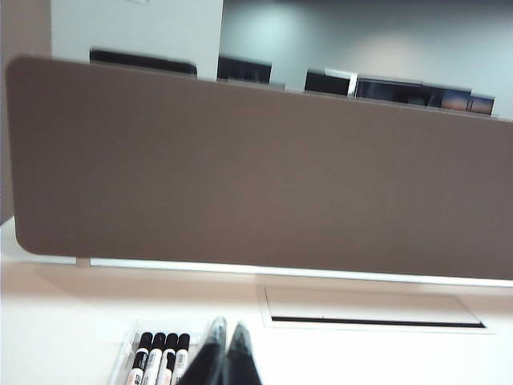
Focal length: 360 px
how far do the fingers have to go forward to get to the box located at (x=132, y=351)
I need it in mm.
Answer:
243 mm
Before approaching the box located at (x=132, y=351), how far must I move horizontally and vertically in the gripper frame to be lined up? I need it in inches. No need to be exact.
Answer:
Left: 6 in, down: 13 in
